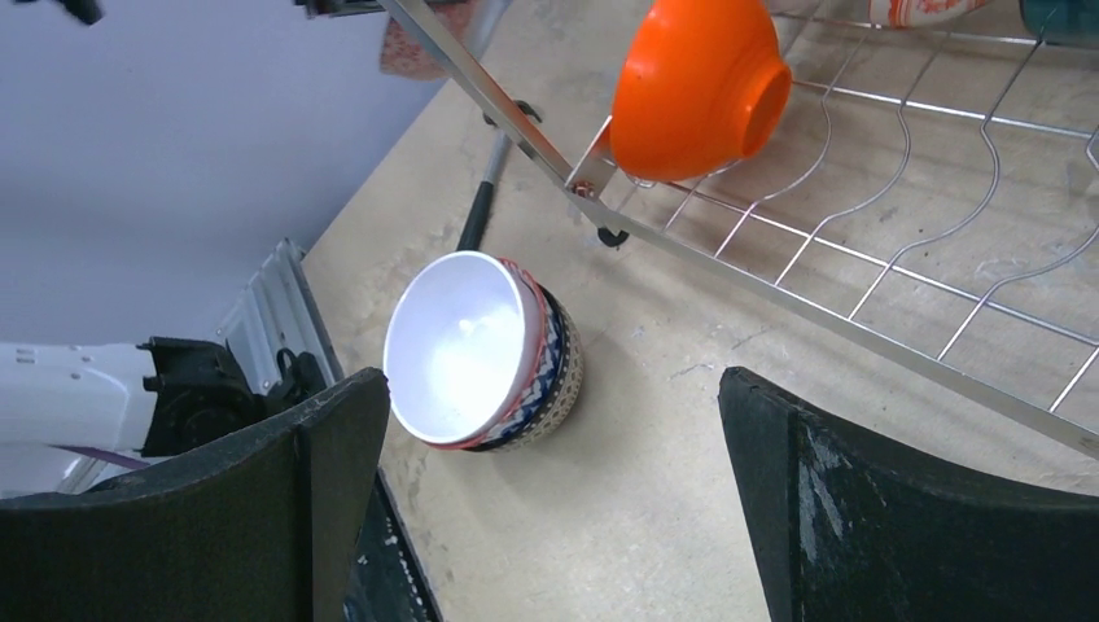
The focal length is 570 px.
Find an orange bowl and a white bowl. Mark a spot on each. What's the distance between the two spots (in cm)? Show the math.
Orange bowl: at (704, 83), depth ≈ 26.0 cm
White bowl: at (463, 336), depth ≈ 36.6 cm
Difference in the image plane ≈ 17.7 cm
Depth difference = 36.6 − 26.0 = 10.6 cm
Total distance = √(difference in the image plane² + depth difference²) = √(17.7² + 10.6²) = 20.6 cm
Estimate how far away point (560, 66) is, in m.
0.51
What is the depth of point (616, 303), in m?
0.39
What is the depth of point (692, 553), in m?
0.30
